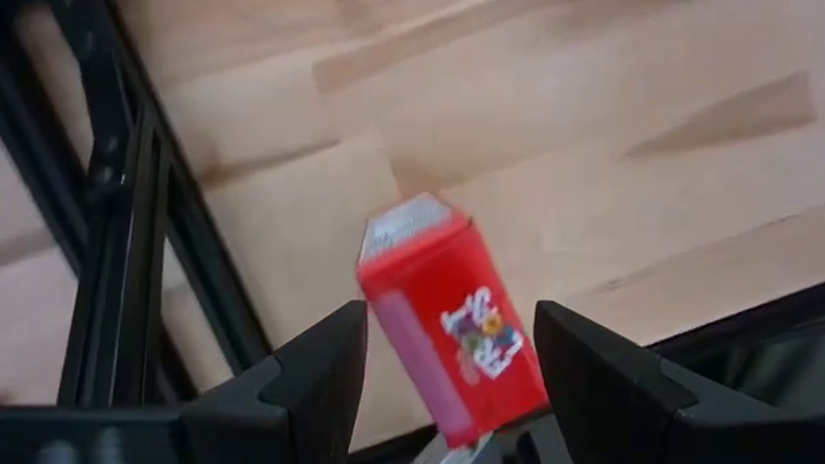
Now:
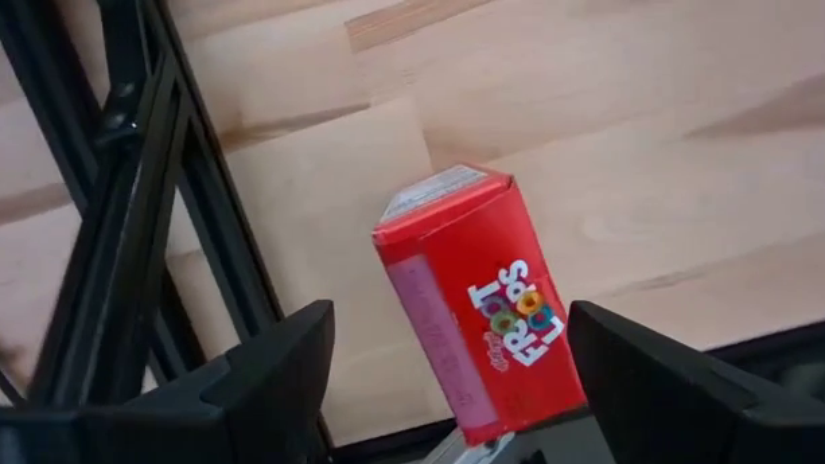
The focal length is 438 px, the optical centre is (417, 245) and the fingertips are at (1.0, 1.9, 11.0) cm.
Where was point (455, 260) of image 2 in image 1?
[428, 291]
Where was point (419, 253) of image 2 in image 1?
[397, 288]
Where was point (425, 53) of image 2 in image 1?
[388, 91]
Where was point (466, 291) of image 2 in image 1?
[439, 317]
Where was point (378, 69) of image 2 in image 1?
[345, 108]
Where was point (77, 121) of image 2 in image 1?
[60, 175]
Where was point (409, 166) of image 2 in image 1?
[379, 193]
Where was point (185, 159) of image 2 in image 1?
[170, 207]
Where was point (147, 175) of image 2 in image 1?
[138, 230]
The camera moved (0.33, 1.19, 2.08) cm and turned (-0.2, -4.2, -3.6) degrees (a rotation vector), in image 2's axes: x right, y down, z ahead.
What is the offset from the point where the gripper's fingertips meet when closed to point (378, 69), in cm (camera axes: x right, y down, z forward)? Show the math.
Match in image 1: (345, 108)
Lens distortion: small
Without the rotation = (345, 108) rotated by (0.2, 4.2, 3.6) degrees = (386, 104)
Disparity in y = 104 − 69 = 35 px
Pixels from centre = 104 − 245 = -141 px
Depth = (focal length × move down − pixels from centre × move ahead) ÷ disparity = (438 × 1.19 − (-141) × 2.08) ÷ 35 = (521.22 − (-293.28)) ÷ 35 = 814.5 ÷ 35 = 23.3 cm
Right of the camera = (x − centre x) × depth ÷ focal length = (378 − 417) × 23.3 ÷ 438 = -2.1 cm
Down from the camera = (y − centre y) × depth ÷ focal length = (69 − 245) × 23.3 ÷ 438 = -9.4 cm
From the fingertips = (right, down, depth) − fingertips = (-2.1, -9.4, 23.3) − (1.0, 1.9, 11.0) = (-3.1, -11.3, 12.3) cm
If I closed now, would that point be between the fingertips? no
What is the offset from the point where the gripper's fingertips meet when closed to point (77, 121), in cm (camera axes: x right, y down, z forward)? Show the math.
Match in image 1: (60, 175)
Lens distortion: small
Without the rotation = (60, 175) rotated by (0.2, 4.2, 3.6) degrees = (115, 157)
Disparity in x = 115 − 77 = 38 px
Pixels from centre = 115 − 417 = -302 px
Depth = (focal length × move right − pixels from centre × move ahead) ÷ disparity = (438 × 0.33 − (-302) × 2.08) ÷ 38 = (144.54 − (-628.16)) ÷ 38 = 772.7 ÷ 38 = 20.3 cm
Right of the camera ≈ -16.0 cm
Down from the camera ≈ -5.9 cm
From the fingertips = (right, down, depth) − fingertips = (-16.0, -5.9, 20.3) − (1.0, 1.9, 11.0) = (-17.0, -7.8, 9.3) cm
If I closed now, would that point be between the fingertips? no
